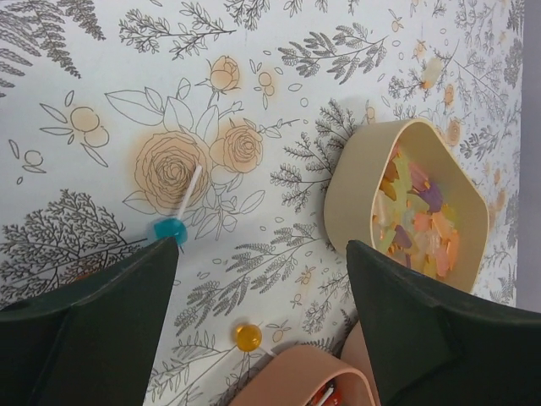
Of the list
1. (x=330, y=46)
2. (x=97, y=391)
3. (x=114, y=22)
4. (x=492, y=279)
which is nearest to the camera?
(x=97, y=391)

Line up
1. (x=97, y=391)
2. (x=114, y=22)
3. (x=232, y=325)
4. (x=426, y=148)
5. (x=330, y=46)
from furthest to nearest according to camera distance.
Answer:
(x=426, y=148), (x=330, y=46), (x=232, y=325), (x=114, y=22), (x=97, y=391)

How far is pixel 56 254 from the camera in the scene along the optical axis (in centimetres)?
13.4

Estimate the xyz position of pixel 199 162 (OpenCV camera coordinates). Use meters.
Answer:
(-0.033, -0.022, 0.168)

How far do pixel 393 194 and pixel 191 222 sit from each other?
16.1cm

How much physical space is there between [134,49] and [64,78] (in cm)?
3.2

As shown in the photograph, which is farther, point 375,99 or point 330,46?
point 375,99

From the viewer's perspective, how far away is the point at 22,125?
123 mm

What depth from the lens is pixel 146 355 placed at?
111 millimetres

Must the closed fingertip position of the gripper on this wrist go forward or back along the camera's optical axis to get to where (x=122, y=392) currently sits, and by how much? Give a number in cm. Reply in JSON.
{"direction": "back", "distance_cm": 5.7}

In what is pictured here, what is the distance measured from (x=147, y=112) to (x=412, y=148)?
196 millimetres

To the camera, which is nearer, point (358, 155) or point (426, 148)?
point (358, 155)

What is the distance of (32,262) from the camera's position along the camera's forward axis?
130 millimetres

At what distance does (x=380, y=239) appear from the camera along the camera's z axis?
8.92 inches

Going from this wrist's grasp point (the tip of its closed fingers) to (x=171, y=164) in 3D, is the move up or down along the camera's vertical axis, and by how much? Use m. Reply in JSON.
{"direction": "up", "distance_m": 0.038}

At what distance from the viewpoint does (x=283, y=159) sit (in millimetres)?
202

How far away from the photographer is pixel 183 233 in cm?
16.2

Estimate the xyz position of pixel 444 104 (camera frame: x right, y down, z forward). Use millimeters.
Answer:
(173, -98, 316)

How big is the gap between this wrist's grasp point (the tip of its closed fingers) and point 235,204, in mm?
42

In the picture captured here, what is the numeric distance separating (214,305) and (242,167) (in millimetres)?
78

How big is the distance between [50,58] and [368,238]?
0.579 ft

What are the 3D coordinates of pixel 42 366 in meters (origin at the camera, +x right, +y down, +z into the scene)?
(-0.041, 0.030, 0.060)

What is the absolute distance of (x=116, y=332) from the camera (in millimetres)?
89

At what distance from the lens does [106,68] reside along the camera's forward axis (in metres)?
0.138

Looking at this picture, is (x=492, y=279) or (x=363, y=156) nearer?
(x=363, y=156)

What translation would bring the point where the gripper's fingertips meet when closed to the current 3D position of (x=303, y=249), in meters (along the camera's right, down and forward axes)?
(0.028, 0.011, 0.072)
